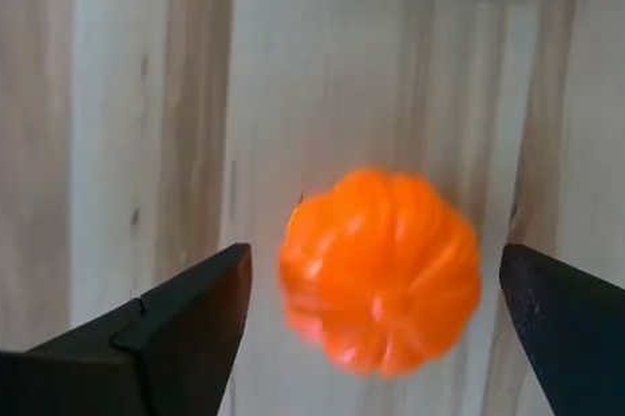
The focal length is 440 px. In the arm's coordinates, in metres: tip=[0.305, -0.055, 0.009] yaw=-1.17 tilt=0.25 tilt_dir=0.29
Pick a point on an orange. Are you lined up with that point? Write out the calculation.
Orange: pixel (380, 272)
Where the gripper would land: (387, 268)
Gap right in the image ~ -0.002 m
Gap up in the image ~ 0.002 m
Image right, in the arm's axes = (cos(yaw), sin(yaw)) = (cos(-1.17), sin(-1.17)) = (0.390, -0.921)
Image up, in the arm's axes = (-sin(yaw), cos(yaw)) = (0.921, 0.390)
Move = gap right * image right + gap up * image up = -0.002 * (0.390, -0.921) + 0.002 * (0.921, 0.390) = (0.001, 0.003) m
New position = tip + move = (0.305, -0.055) + (0.001, 0.003) = (0.306, -0.052) m
Length of the move = sqrt(0.001**2 + 0.003**2) = 0.003 m
Lined up (within 0.02 m)? 0.003 < 0.02, so yes
